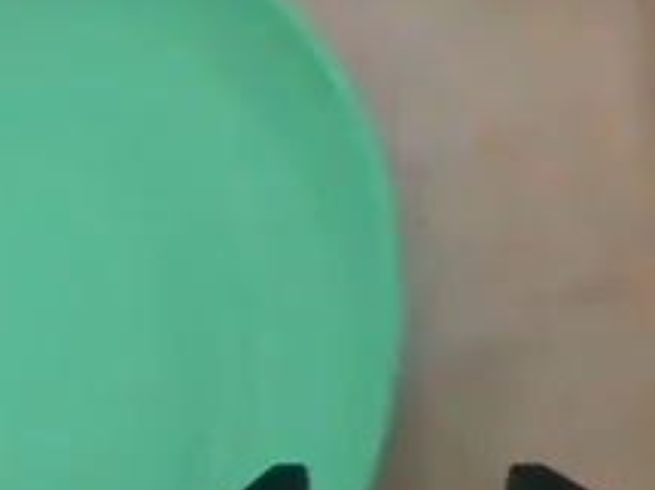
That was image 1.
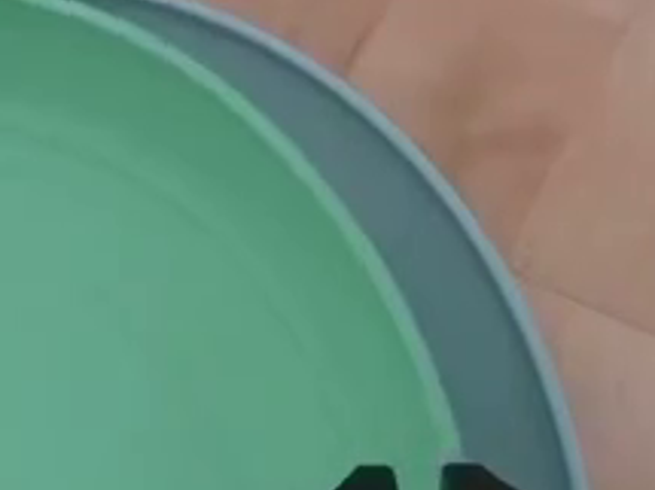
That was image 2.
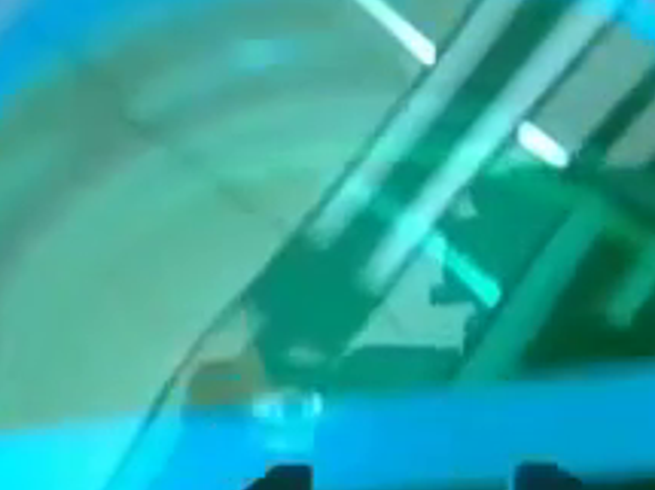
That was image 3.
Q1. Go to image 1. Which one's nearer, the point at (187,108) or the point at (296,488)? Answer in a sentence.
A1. For the point at (187,108) versus the point at (296,488), closer to the camera is the point at (296,488).

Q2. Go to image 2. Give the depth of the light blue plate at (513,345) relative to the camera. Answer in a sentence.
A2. Looking through the camera, the light blue plate at (513,345) is about 16.7 centimeters away.

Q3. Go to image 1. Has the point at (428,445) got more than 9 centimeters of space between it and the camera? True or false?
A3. True

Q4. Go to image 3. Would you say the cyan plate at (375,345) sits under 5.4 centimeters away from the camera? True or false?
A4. False

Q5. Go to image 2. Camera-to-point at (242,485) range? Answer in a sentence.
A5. The distance between the lens and the point at (242,485) is 16.8 centimeters.

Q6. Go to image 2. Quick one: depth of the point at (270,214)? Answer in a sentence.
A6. The point at (270,214) lies at roughly 16.7 centimeters from the camera.

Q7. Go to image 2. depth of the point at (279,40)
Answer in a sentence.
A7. From where the picture was taken, the point at (279,40) is about 19.8 centimeters away.

